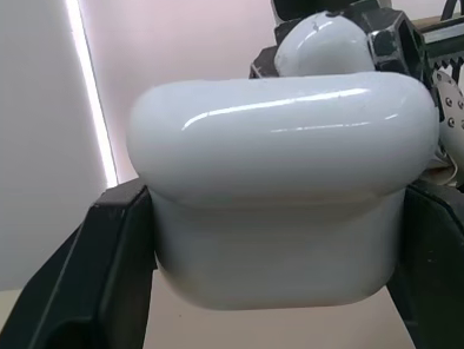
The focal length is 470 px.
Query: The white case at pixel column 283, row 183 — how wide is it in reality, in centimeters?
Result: 4.5 cm.
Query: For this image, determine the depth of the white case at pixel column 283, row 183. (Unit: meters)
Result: 0.076 m.
